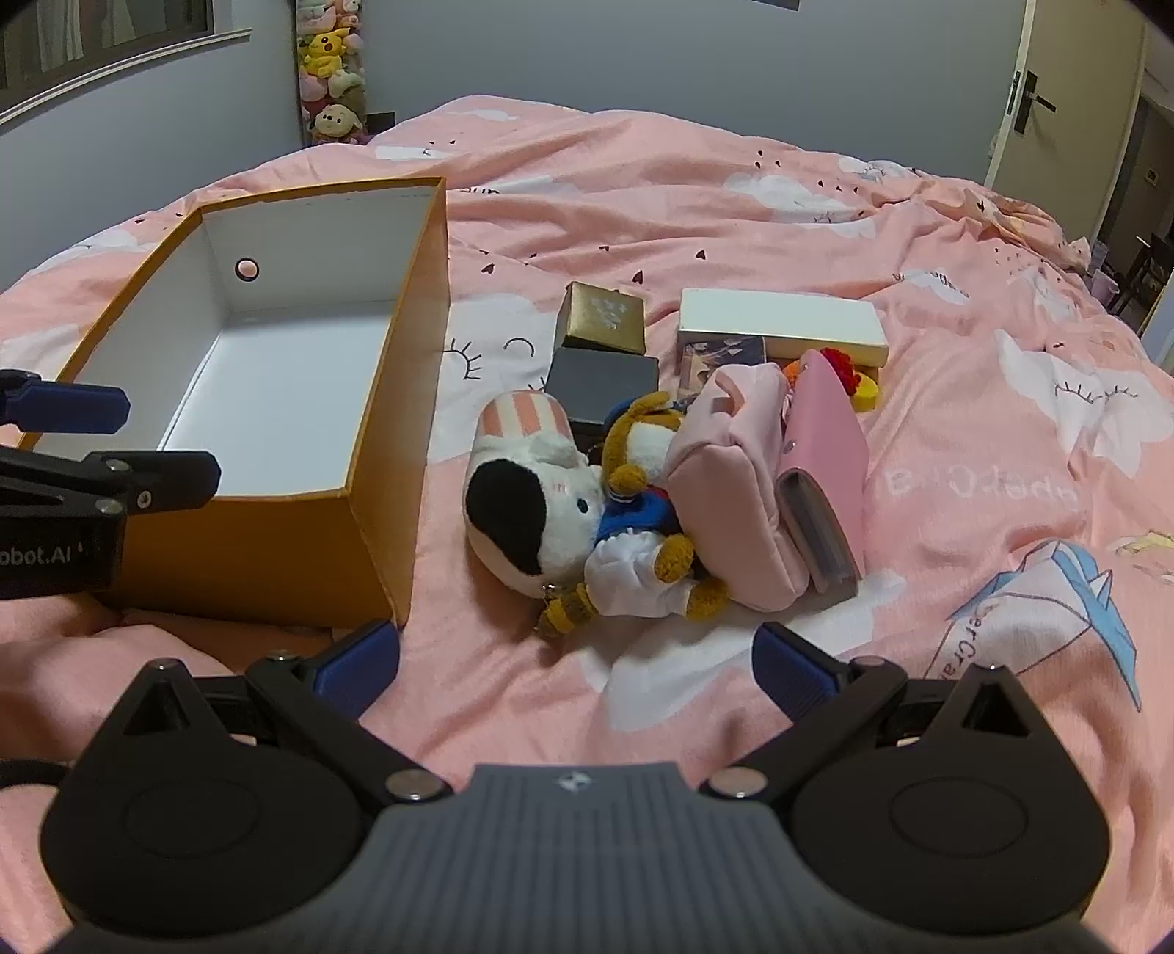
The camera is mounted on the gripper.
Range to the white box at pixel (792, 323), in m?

About 0.360 meters.

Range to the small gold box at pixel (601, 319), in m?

About 0.383 meters.

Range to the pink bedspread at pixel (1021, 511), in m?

About 0.201 meters.

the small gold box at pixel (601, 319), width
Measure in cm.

About 6.3 centimeters.

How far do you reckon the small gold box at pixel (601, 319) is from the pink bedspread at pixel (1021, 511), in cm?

About 30.0 centimeters.

